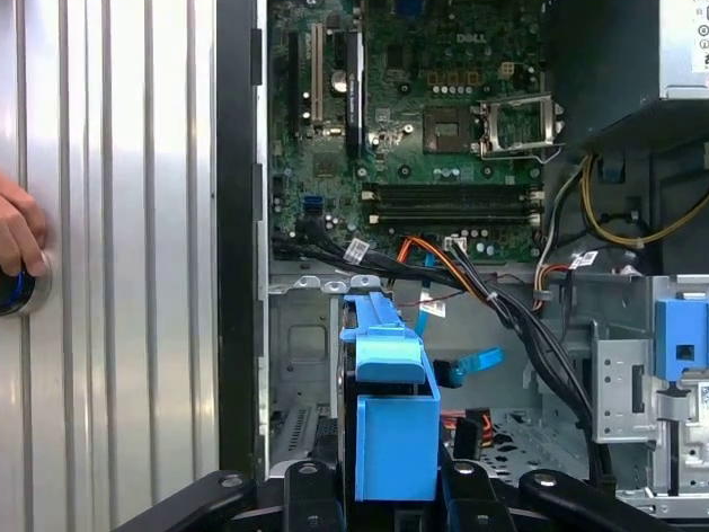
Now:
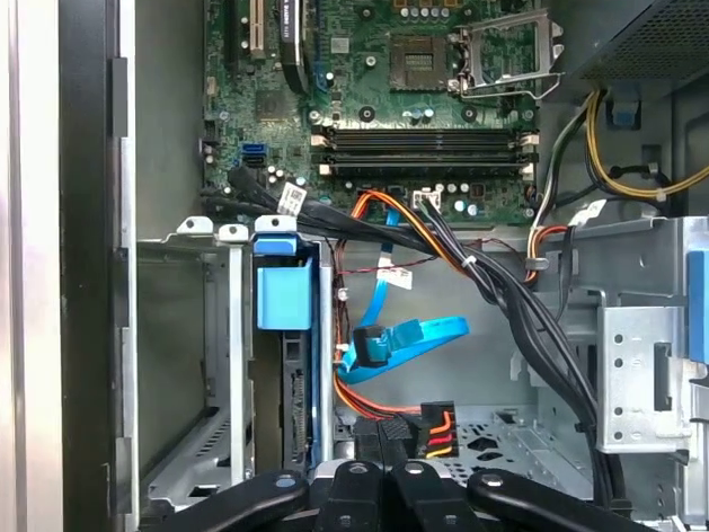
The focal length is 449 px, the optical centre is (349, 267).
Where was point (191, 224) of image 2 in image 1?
[304, 281]
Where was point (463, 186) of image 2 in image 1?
[483, 232]
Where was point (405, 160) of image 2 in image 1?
[437, 210]
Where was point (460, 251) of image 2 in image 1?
[484, 288]
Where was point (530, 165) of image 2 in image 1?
[537, 215]
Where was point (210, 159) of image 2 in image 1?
[278, 209]
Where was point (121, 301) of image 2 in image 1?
[258, 338]
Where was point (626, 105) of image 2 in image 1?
[613, 164]
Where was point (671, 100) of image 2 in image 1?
[649, 161]
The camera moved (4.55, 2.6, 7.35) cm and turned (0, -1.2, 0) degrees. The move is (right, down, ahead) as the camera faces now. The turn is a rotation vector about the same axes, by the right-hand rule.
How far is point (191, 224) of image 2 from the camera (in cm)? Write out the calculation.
In image 1: (304, 281)
Lens distortion: small
With the camera's turn undone = (304, 281) rotated by (0, 1.2, 0) degrees = (313, 281)
Parallax in x = 313 − 191 = 122 px
Pixels from centre = 313 − 349 = -36 px
Depth = (focal length × move right − pixels from centre × move ahead) / parallax = (449 × 4.55 − (-36) × 7.35) / 122 = (2042.95 − (-264.6)) / 122 = 2307.55 / 122 = 18.9 cm
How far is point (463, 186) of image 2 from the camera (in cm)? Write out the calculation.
In image 1: (483, 232)
Lens distortion: small
With the camera's turn undone = (483, 232) rotated by (0, 1.2, 0) degrees = (493, 232)
Parallax in y = 232 − 186 = 46 px
Pixels from centre = 232 − 267 = -35 px
Depth = (focal length × move down − pixels from centre × move ahead) / parallax = (449 × 2.6 − (-35) × 7.35) / 46 = (1167.4 − (-257.25)) / 46 = 1424.65 / 46 = 31.0 cm
